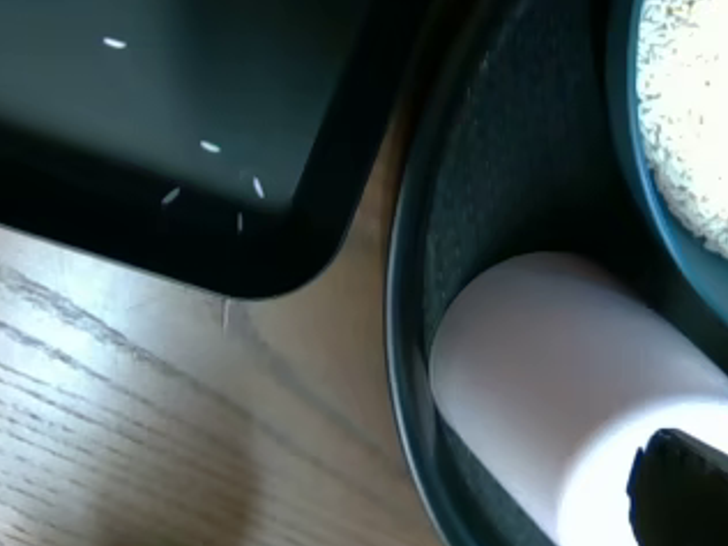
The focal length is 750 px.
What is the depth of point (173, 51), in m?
0.223
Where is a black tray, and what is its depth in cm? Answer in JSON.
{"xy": [514, 187], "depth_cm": 24.1}
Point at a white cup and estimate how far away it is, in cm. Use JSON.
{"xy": [565, 372], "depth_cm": 18.9}
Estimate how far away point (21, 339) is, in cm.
24.4
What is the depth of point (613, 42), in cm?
20.4
